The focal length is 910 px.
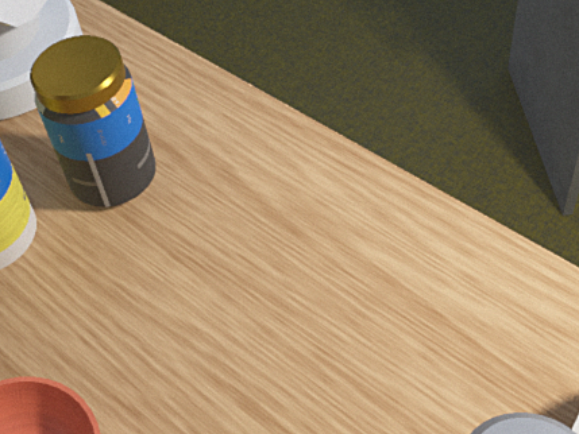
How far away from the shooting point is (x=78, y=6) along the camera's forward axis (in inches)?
29.19

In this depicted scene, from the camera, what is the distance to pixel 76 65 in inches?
21.22

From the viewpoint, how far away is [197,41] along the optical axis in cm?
165.0

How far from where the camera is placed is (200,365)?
0.53 metres

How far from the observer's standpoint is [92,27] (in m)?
0.72

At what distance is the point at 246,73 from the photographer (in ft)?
5.21

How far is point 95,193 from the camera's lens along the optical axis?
59.0 cm

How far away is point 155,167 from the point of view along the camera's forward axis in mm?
618
